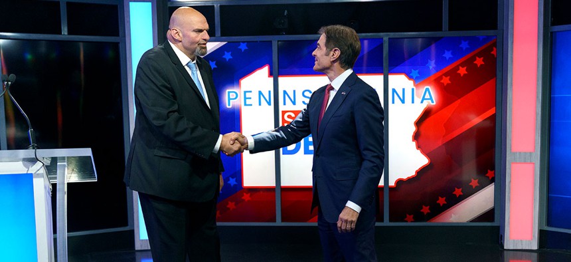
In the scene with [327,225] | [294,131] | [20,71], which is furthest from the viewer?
[20,71]

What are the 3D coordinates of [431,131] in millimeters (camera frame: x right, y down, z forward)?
(1339, 9, 4348)

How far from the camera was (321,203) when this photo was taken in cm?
216

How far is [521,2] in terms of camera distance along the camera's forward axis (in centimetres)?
388

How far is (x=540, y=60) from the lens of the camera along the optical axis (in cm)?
391

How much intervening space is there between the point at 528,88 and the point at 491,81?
1.17ft

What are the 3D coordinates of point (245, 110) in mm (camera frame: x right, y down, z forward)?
(-377, -196, 4438)

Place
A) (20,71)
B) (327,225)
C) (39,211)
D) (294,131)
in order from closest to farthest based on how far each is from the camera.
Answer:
(39,211), (327,225), (294,131), (20,71)

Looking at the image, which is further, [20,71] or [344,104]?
[20,71]

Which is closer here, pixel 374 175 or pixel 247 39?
pixel 374 175

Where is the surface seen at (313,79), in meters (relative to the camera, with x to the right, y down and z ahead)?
(0.26, -0.48, 4.38)

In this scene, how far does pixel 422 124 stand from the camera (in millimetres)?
4348

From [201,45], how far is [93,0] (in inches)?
92.9

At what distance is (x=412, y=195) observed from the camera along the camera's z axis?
4.45m

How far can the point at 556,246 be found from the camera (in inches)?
164

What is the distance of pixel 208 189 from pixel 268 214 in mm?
2446

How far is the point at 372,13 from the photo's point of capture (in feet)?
14.1

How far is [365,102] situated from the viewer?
2.03 meters

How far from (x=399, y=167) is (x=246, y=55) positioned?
1758mm

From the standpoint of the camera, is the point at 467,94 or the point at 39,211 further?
the point at 467,94

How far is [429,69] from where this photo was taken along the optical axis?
4293mm

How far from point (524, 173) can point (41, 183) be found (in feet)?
12.2

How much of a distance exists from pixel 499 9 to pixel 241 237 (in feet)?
10.2
